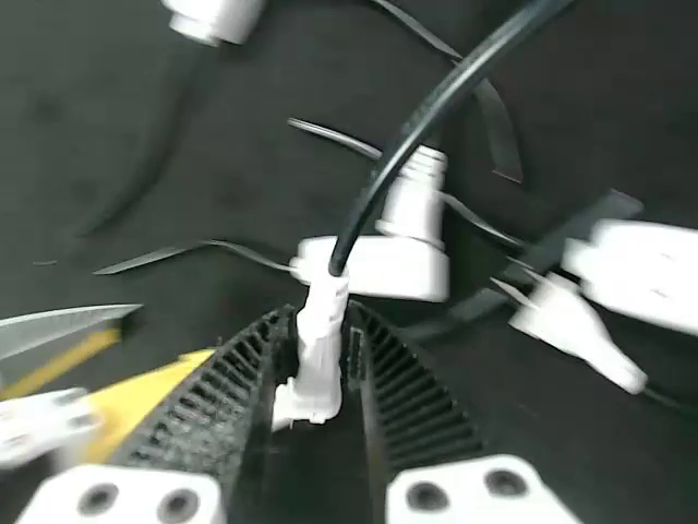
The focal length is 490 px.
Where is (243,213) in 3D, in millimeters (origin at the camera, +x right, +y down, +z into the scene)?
(-48, -20, 240)

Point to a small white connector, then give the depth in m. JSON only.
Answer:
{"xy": [314, 366], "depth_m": 0.130}

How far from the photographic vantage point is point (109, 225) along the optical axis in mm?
275

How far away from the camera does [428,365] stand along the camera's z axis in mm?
105

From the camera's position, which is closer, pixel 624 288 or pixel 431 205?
pixel 624 288

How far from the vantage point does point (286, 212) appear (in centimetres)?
23.1

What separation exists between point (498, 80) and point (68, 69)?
0.251 metres

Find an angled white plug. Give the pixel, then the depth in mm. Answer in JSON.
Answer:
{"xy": [371, 268], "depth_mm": 192}

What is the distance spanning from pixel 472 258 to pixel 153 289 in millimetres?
164

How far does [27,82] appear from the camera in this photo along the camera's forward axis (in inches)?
12.31

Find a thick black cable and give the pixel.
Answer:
(436,98)

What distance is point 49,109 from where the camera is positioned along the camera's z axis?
0.302 metres

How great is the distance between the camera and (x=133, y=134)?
273mm

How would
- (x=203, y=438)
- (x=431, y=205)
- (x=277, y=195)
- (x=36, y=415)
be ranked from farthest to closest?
(x=277, y=195) → (x=431, y=205) → (x=36, y=415) → (x=203, y=438)

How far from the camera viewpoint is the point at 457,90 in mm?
100

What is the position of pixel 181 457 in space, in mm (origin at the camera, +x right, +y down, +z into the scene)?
(-27, 34, 83)

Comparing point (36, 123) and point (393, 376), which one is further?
point (36, 123)

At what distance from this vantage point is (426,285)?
184 mm

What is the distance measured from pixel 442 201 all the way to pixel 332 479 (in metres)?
0.126

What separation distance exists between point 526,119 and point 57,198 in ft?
0.854
